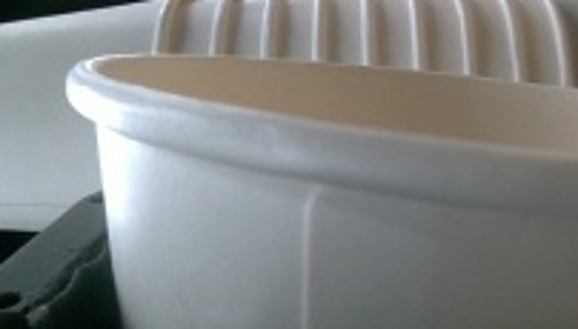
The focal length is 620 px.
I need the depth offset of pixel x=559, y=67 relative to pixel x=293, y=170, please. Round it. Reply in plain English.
The distance from the camera to pixel x=559, y=67 minus the distance to pixel x=293, y=170 comes out to 12 centimetres.
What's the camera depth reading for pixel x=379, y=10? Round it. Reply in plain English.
The distance between the lens and pixel x=379, y=10 is 19 centimetres.
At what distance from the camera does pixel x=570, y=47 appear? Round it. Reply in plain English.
The distance between the lens and pixel x=570, y=47 is 17 centimetres.
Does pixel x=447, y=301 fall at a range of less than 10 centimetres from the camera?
yes
